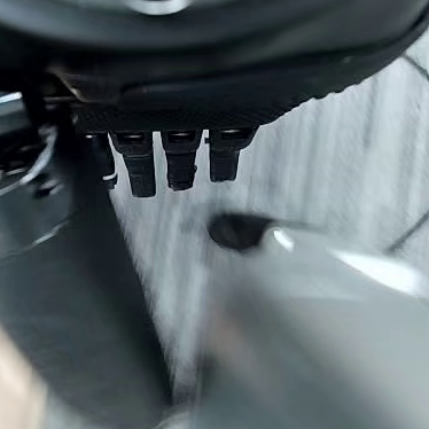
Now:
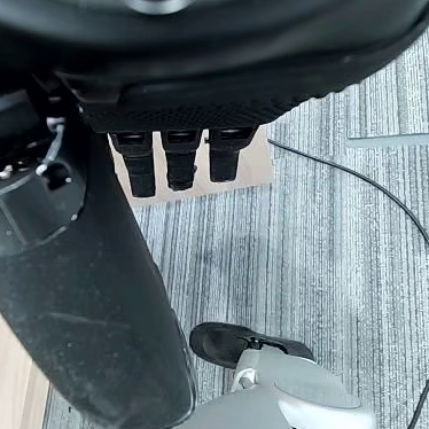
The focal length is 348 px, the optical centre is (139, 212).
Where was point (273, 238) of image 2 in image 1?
[306, 125]
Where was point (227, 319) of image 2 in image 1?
[249, 209]
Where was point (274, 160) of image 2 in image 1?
hidden
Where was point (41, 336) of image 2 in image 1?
on the gripper
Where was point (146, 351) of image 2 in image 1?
on the gripper
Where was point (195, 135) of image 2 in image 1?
on the gripper
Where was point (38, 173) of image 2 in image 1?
moved
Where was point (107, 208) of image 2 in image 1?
on the gripper
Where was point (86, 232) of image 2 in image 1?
on the gripper
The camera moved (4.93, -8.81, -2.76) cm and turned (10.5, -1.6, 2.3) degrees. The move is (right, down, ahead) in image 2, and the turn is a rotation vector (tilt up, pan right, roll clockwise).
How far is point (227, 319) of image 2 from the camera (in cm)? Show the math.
In image 1: (249, 209)
Lens distortion: small
Without the rotation = (249, 209) rotated by (-10.5, 1.6, -2.3) degrees = (263, 269)
Disparity in y = 269 - 319 = -50 px
Pixels from centre = 269 - 212 = 57 px
Depth = (focal length * move down - pixels from centre * move ahead) / disparity = (348 * (-8.81) - 57 * (-2.76)) / (-50) = (-3065.88 - (-157.32)) / (-50) = -2908.56 / (-50) = 58.2 cm
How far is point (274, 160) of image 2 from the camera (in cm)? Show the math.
In image 1: hidden, so can't triangulate
Depth: about 62.3 cm
